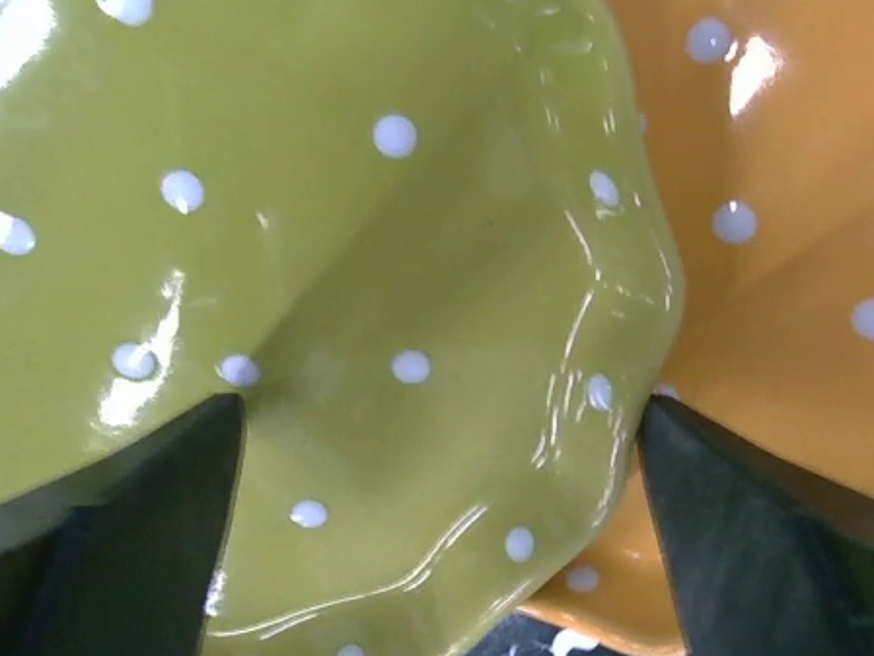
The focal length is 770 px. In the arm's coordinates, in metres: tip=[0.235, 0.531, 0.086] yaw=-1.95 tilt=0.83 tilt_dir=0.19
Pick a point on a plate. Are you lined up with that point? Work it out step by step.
Plate: at (255, 117)
Going straight down, the gripper lands at: (438, 411)
Error right in the picture ≈ -0.020 m
Error up in the picture ≈ 0.056 m
Picture right, in the arm's axes = (cos(yaw), sin(yaw)) = (cos(-1.95), sin(-1.95)) = (-0.370, -0.929)
Picture up, in the arm's axes = (-sin(yaw), cos(yaw)) = (0.929, -0.370)
Move = error right × picture right + error up × picture up = -0.020 × (-0.370, -0.929) + 0.056 × (0.929, -0.370) = (0.059, -0.002) m
New position = tip + move = (0.235, 0.531) + (0.059, -0.002) = (0.294, 0.529) m
Length of the move = √(0.059² + (-0.002)²) = 0.059 m
Lined up (within 0.02 m)? 0.059 ≥ 0.02, so no
